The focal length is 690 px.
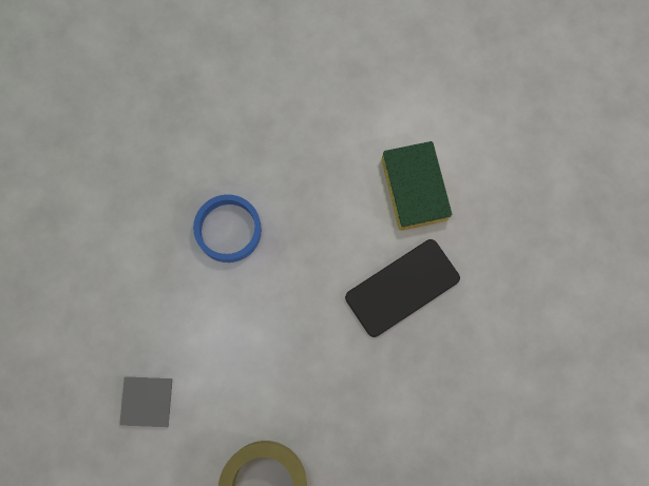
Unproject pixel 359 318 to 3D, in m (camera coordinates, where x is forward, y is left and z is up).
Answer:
(0.944, -0.047, -0.103)

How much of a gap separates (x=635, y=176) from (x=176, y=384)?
2.334 feet

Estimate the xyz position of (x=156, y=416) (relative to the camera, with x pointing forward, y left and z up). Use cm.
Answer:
(91.1, 22.0, -22.9)

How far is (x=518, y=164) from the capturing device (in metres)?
1.005

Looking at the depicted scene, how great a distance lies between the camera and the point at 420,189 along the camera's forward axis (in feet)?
3.153

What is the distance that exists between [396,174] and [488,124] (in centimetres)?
16.8

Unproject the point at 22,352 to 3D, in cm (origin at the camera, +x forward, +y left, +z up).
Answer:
(93.1, 40.6, -14.8)

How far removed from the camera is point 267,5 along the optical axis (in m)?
1.048

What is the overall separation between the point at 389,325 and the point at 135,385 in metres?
0.349

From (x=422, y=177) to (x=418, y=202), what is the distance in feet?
0.122

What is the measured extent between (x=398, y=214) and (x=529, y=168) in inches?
8.32

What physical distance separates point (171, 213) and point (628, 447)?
2.284ft

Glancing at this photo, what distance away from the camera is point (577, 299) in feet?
3.168

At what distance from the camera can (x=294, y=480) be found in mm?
860

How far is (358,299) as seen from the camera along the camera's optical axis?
94.9 cm

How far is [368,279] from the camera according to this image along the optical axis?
95.5cm

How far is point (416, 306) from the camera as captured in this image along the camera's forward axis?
0.949 meters

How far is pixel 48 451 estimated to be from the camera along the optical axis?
90.5 centimetres
